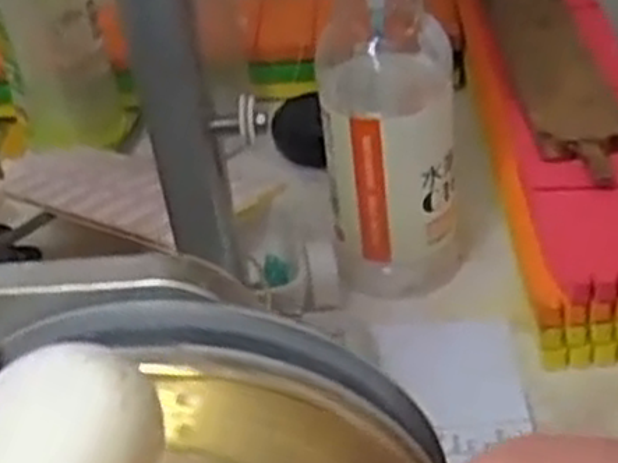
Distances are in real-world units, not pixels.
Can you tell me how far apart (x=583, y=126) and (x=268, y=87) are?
0.217 meters

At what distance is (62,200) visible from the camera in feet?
1.716

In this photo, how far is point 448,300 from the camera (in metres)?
0.510

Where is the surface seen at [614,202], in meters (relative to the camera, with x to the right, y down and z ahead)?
(0.141, -0.013, 0.479)

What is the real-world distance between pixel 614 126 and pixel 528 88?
47 millimetres

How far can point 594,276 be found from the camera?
0.442m

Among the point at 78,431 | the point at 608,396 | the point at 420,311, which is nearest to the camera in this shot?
the point at 78,431

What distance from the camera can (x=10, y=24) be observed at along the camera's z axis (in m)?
0.580

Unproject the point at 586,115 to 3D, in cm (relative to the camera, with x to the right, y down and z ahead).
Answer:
(13.7, -5.7, 51.4)

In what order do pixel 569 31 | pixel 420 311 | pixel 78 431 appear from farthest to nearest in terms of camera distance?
pixel 569 31 → pixel 420 311 → pixel 78 431

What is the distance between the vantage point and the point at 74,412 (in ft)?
0.430

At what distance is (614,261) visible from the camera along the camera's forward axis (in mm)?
446

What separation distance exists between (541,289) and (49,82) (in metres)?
0.308

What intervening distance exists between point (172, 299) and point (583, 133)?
0.336 m

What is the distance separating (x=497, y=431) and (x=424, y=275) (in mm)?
96

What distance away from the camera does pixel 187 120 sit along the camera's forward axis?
0.381 meters

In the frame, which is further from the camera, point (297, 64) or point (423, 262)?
point (297, 64)

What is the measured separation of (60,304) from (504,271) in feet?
1.154

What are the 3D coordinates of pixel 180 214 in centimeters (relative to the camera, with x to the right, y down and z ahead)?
(-4.9, -0.7, 39.8)

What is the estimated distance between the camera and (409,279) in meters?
0.508

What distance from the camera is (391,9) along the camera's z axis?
454mm

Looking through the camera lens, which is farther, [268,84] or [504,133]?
[268,84]

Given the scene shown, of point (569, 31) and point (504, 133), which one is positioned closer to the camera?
point (504, 133)
